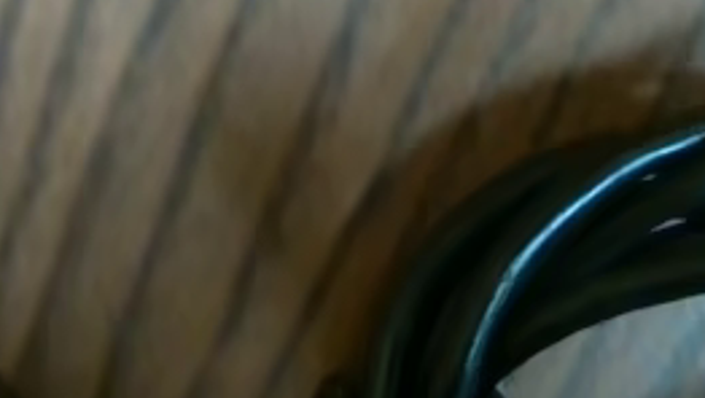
**Find the depth of point x=585, y=294.
1: 12.1 cm
2: 3.6 cm
3: 5.4 cm
4: 8.1 cm**
4

**Find the depth of point x=361, y=262.
1: 9.6 cm
2: 32.7 cm
3: 60.4 cm
4: 17.7 cm**
1

**Find the depth of point x=383, y=100.
1: 9.1 cm
2: 6.3 cm**
1

